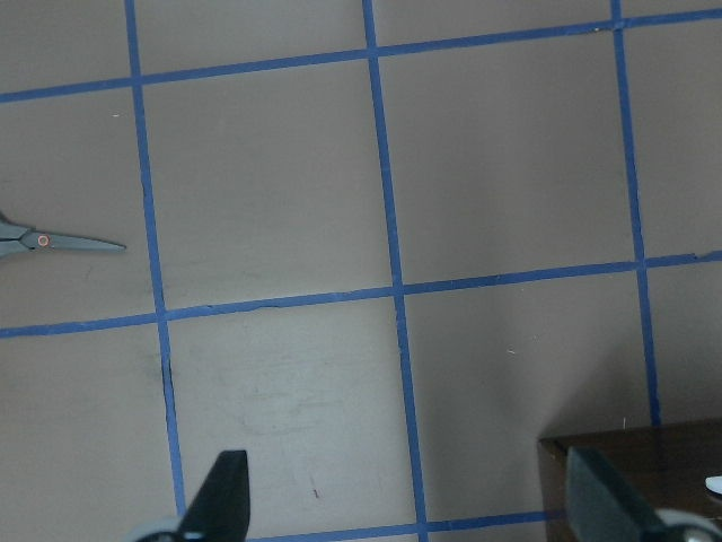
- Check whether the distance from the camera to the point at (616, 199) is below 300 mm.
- Nope
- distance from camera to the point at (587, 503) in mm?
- Approximately 124 mm
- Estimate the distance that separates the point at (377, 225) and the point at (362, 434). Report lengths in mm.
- Approximately 210 mm
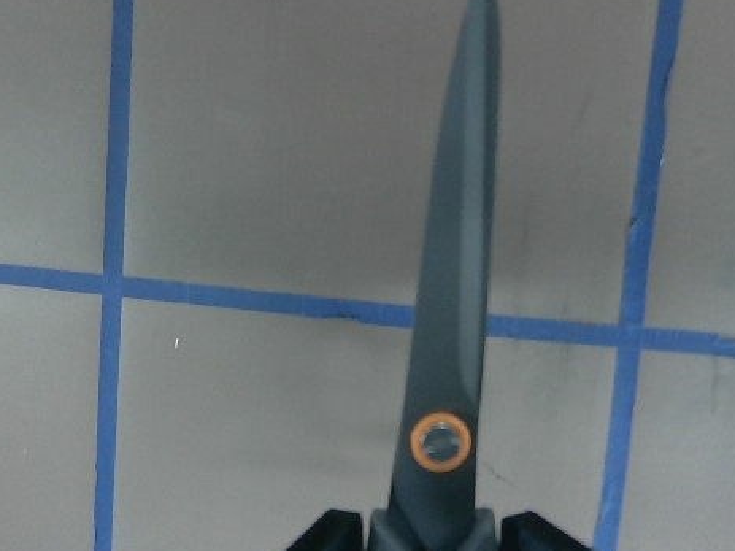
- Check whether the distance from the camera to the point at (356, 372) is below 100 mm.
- Nope
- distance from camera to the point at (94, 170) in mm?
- Approximately 346 mm
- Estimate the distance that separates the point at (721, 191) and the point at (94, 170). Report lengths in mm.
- Approximately 283 mm
